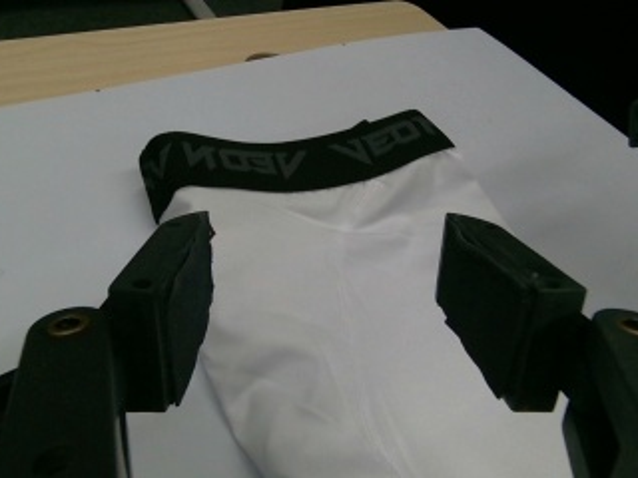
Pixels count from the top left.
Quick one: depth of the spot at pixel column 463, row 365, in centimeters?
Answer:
The depth is 21.2 centimeters.
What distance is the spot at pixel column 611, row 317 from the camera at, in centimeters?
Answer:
7.0 centimeters.
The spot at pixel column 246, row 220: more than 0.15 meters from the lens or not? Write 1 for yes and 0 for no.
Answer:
1
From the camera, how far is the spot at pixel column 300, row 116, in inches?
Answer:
That's 11.6 inches.
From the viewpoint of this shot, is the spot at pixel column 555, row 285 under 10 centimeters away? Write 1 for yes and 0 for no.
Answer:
1
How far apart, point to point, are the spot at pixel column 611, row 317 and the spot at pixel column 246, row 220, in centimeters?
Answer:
Best guess: 17.8 centimeters.
